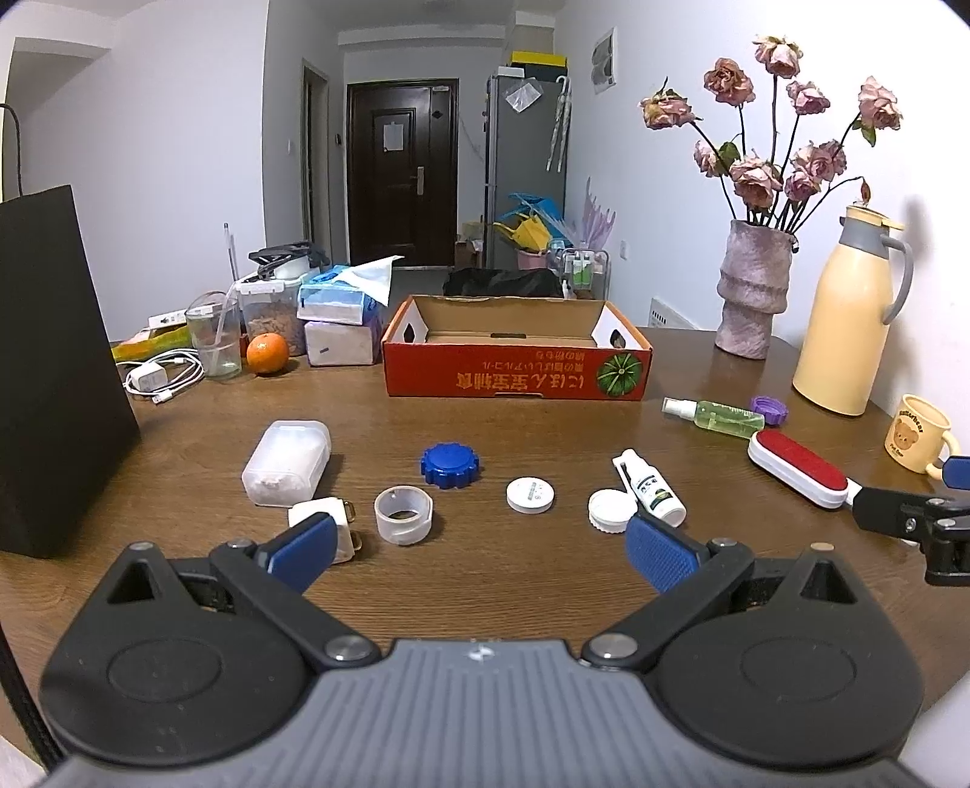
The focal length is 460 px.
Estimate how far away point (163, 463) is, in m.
0.403
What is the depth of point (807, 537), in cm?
32.4
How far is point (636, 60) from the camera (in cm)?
149.1
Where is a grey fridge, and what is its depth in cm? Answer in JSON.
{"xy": [525, 170], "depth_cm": 282.6}
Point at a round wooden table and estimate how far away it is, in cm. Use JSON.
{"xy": [522, 419], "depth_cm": 50.8}
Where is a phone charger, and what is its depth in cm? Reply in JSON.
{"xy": [155, 379], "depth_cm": 54.0}
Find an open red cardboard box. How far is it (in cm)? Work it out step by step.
Pixel: (516, 358)
Edge pixels: (381, 345), (652, 350)
Apparent span = √((652 - 381)² + (350 - 345)²) = 271 px
Actual span ≈ 32.1 cm
Depth = focal length · actual span / apparent span = 460 · 32.1 / 271 = 54.5 cm
